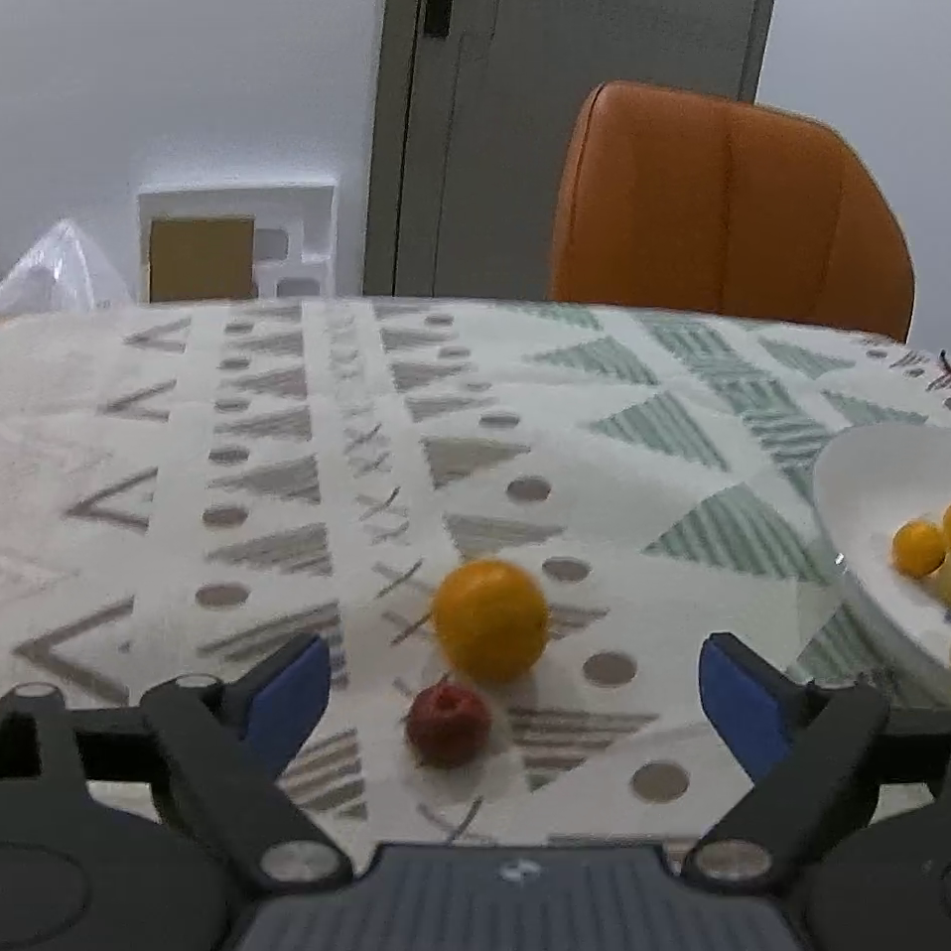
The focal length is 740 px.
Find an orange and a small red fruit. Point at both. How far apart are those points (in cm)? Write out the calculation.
Orange: at (489, 619), depth ≈ 21.5 cm
Small red fruit: at (448, 724), depth ≈ 19.8 cm
Offset in the image plane ≈ 2.9 cm
Depth offset = 21.5 − 19.8 = 1.7 cm
Straight-line distance = √(offset in the image plane² + depth offset²) = √(2.9² + 1.7²) = 3.4 cm
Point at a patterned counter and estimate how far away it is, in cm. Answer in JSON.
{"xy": [289, 444], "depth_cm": 32.3}
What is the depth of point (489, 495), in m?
0.307
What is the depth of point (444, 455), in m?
0.324
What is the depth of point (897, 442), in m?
0.336
